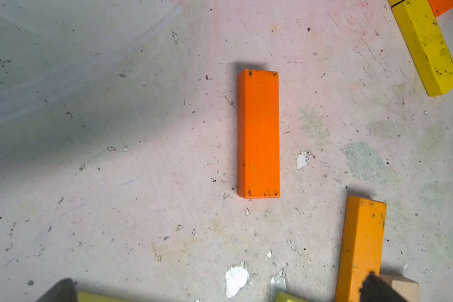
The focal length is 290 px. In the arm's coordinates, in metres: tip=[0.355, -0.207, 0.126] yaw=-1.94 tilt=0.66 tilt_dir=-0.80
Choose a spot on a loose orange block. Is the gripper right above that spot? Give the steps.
Loose orange block: pixel (259, 132)
Where the gripper would land: (169, 212)
Error right in the picture ≈ 0.061 m
Error up in the picture ≈ 0.052 m
Picture right, in the arm's axes = (cos(yaw), sin(yaw)) = (cos(-1.94), sin(-1.94)) = (-0.361, -0.933)
Picture up, in the arm's axes = (-sin(yaw), cos(yaw)) = (0.933, -0.361)
Move = error right · picture right + error up · picture up = 0.061 · (-0.361, -0.933) + 0.052 · (0.933, -0.361) = (0.026, -0.076) m
New position = tip + move = (0.355, -0.207) + (0.026, -0.076) = (0.381, -0.283) m
Length of the move = √(0.026² + (-0.076)²) = 0.080 m
Lined up (within 0.02 m)? 0.080 ≥ 0.02, so no
